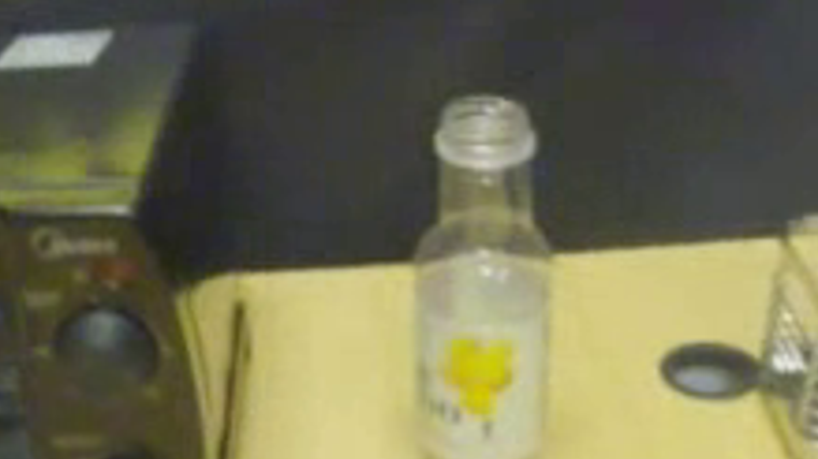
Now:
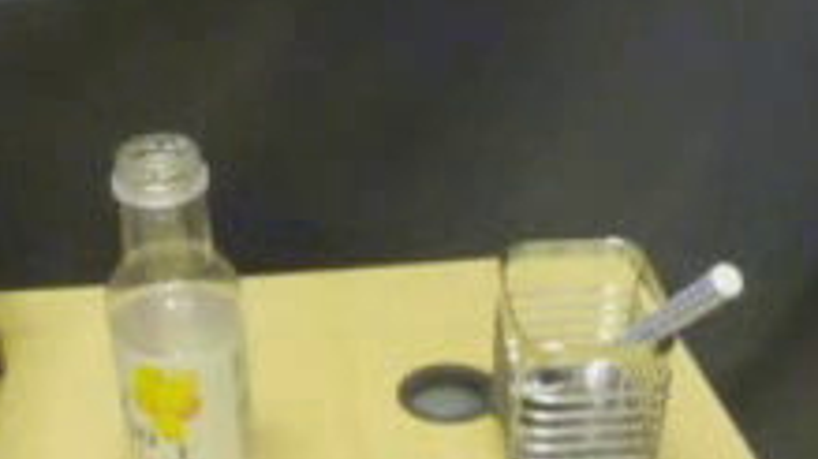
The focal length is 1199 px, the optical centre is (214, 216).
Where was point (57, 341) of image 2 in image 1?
[302, 322]
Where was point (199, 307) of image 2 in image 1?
[513, 277]
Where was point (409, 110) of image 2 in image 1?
[633, 93]
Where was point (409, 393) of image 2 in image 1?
[670, 371]
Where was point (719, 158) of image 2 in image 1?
out of view
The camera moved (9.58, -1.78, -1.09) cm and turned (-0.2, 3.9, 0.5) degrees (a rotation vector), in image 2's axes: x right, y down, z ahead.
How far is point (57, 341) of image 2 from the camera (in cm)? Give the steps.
Match in image 1: (302, 322)
Lens distortion: too large to triangulate
Estimated depth ≈ 68.8 cm
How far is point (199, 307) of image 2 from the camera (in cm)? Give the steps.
Match in image 1: (513, 277)
Lens distortion: too large to triangulate
Estimated depth ≈ 50.4 cm
